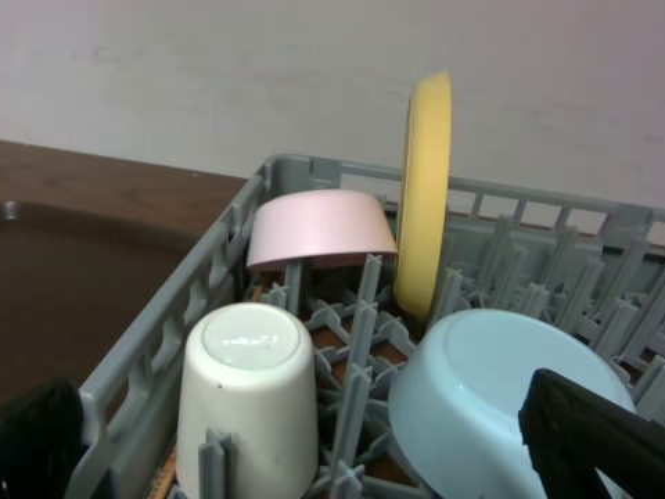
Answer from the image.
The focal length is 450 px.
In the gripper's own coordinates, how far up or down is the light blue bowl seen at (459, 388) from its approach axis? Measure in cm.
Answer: down 7 centimeters
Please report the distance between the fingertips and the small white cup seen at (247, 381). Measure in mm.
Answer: about 93 millimeters
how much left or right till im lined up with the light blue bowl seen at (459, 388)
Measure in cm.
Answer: right 8 centimeters
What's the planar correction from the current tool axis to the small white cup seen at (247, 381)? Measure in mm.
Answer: left 19 millimeters and down 55 millimeters
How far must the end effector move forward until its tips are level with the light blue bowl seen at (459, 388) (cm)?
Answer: about 9 centimeters
